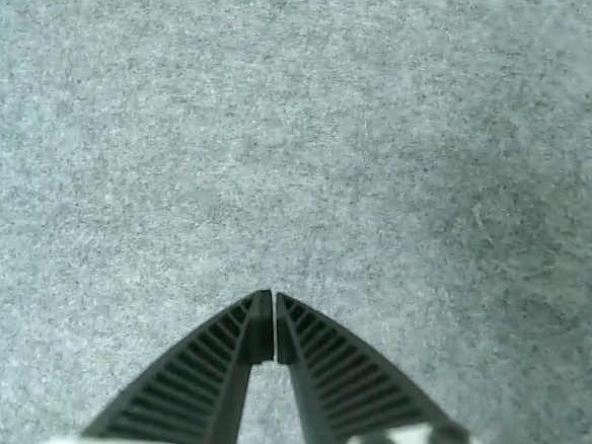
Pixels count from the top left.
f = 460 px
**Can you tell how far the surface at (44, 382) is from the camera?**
The estimated depth of the surface at (44, 382) from the camera is 30 cm.

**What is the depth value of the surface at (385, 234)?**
The z-distance from the camera to the surface at (385, 234) is 29 cm.

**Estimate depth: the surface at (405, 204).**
The surface at (405, 204) is at a depth of 29 cm.

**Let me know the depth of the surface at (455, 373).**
The photo places the surface at (455, 373) at a depth of 28 cm.

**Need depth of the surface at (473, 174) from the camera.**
The distance from the camera to the surface at (473, 174) is 28 cm.

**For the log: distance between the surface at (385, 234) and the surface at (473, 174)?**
The estimated distance from the surface at (473, 174) to the surface at (385, 234) is 7 cm.

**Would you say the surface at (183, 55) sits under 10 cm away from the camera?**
no

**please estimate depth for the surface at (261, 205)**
The photo places the surface at (261, 205) at a depth of 29 cm.

